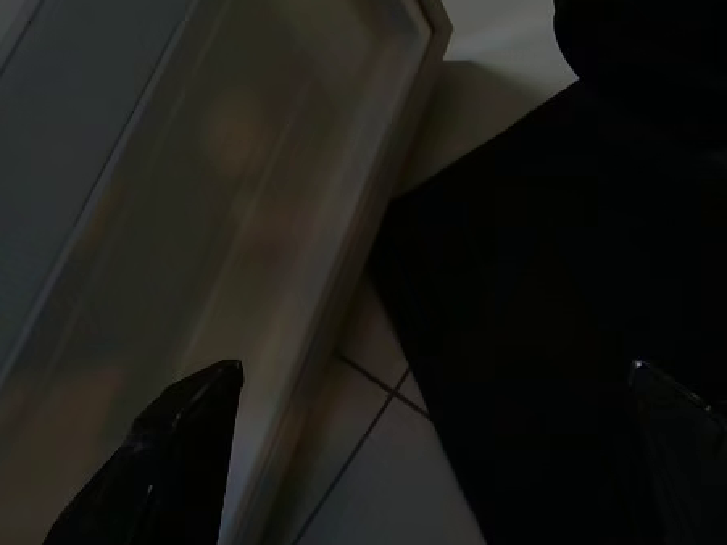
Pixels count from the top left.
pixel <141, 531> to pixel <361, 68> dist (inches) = 18.3
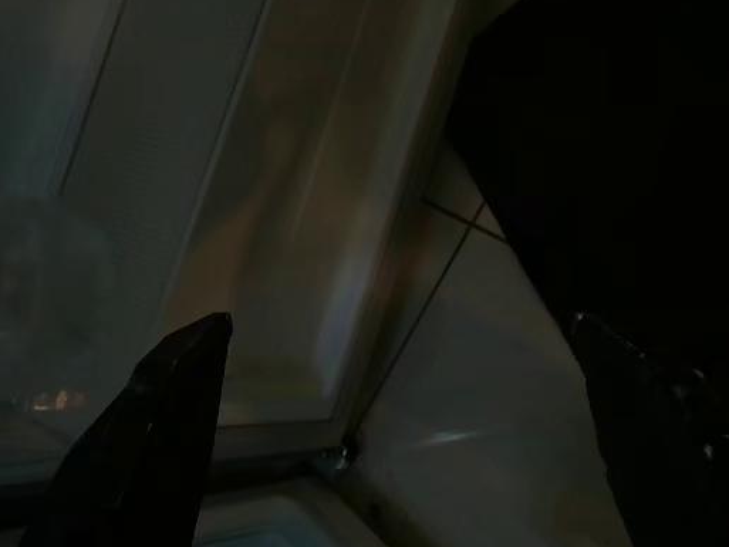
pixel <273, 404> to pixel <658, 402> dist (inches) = 15.1
